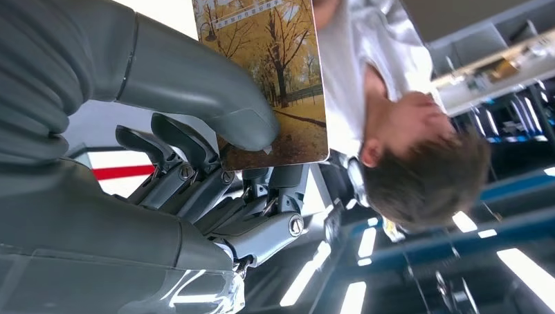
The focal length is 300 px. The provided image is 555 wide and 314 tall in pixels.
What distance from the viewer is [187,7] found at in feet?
1.488

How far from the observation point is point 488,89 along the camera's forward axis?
96.70 inches

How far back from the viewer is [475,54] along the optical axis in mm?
2335

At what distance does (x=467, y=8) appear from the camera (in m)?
0.257

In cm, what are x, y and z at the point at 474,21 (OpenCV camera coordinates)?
(16.7, -11.5, 25.3)

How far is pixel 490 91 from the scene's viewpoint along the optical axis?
96.39 inches

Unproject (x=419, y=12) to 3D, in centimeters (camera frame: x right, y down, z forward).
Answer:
(12.8, -13.0, 26.9)

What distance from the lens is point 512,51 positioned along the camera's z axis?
84.46 inches

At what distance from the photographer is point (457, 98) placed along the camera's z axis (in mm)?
2597

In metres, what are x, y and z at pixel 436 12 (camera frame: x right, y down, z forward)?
(0.141, -0.128, 0.264)

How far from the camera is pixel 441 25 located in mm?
261

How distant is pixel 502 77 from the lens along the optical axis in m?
2.389
